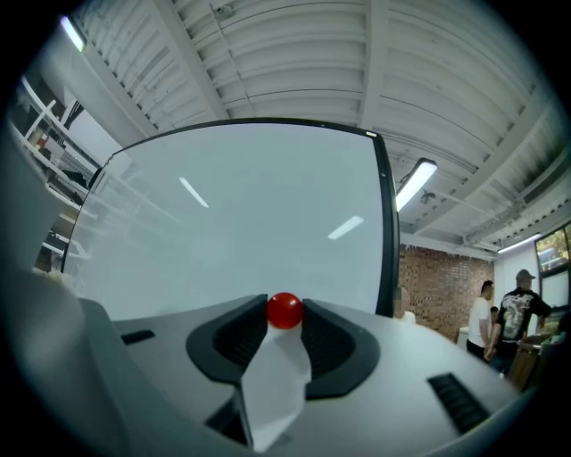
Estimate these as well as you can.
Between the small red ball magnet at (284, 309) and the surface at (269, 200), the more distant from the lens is the surface at (269, 200).
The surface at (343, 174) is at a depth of 158 mm.
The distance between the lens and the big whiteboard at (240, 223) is 146 mm.
